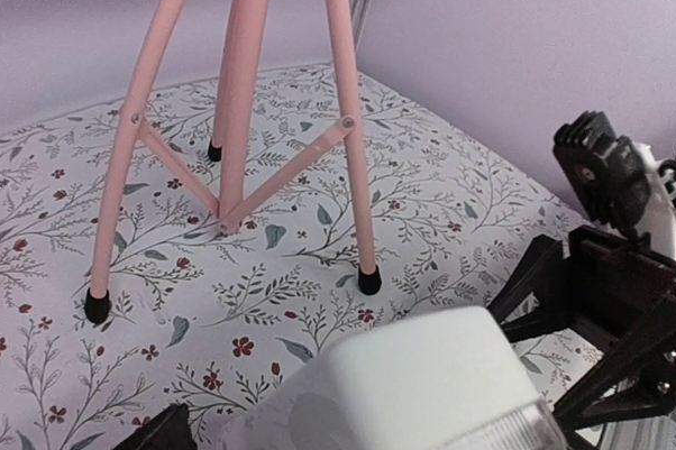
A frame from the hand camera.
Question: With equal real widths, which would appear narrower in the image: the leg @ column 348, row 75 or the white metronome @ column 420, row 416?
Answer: the leg

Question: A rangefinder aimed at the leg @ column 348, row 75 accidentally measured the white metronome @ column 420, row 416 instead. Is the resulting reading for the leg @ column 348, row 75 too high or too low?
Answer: too low

